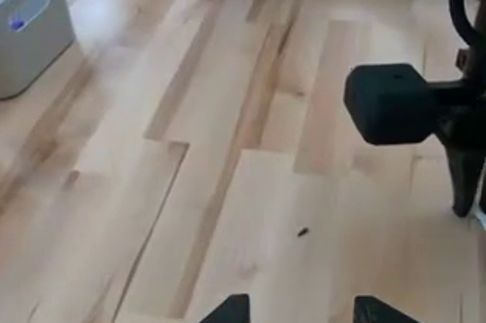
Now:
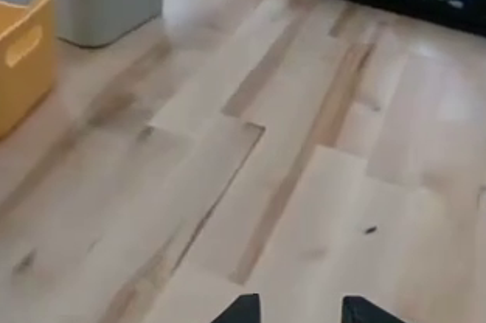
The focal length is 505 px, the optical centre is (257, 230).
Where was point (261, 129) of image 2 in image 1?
[185, 146]
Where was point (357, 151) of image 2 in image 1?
[283, 147]
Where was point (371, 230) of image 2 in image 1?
[303, 232]
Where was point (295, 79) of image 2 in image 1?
[215, 82]
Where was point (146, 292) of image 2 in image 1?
out of view
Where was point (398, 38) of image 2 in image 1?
[317, 7]
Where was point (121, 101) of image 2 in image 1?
[43, 152]
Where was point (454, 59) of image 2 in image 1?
[377, 17]
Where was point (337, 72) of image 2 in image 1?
[257, 62]
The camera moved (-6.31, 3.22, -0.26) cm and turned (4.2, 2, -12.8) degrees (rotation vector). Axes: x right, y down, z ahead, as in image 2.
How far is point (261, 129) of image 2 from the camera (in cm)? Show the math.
Same point in image 1: (185, 146)
Lens distortion: small
Corrected for the turn = (185, 146) rotated by (-4.2, -2, 12.8) degrees = (184, 167)
Parallax in x = 184 - 261 = -77 px
Pixels from centre = 184 - 257 = -73 px
Depth = (focal length * move right - pixels from centre * move ahead) / parallax = (505 * (-6.31) - (-73) * (-0.26)) / (-77) = (-3186.55 - 18.98) / (-77) = -3205.53 / (-77) = 41.6 cm
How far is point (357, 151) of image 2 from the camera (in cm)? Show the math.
Same point in image 1: (283, 147)
Lens distortion: small
Corrected for the turn = (283, 147) rotated by (-4.2, -2, 12.8) degrees = (279, 190)
Parallax in x = 279 - 357 = -78 px
Pixels from centre = 279 - 257 = 22 px
Depth = (focal length * move right - pixels from centre * move ahead) / parallax = (505 * (-6.31) - 22 * (-0.26)) / (-78) = (-3186.55 - (-5.72)) / (-78) = -3180.83 / (-78) = 40.8 cm
